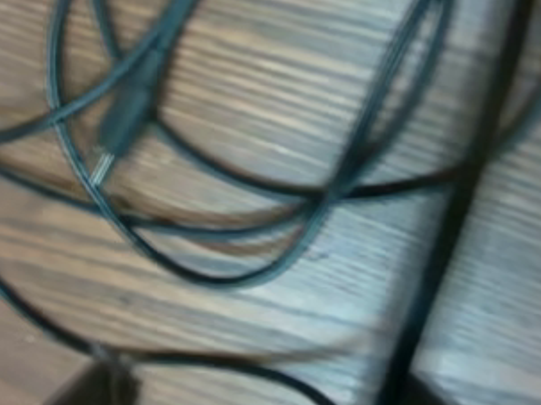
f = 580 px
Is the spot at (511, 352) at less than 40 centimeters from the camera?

yes

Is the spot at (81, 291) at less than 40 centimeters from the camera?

yes

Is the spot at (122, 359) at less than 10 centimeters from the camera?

no

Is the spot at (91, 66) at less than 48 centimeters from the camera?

yes

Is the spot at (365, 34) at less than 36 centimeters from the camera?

yes

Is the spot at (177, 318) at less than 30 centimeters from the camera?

yes

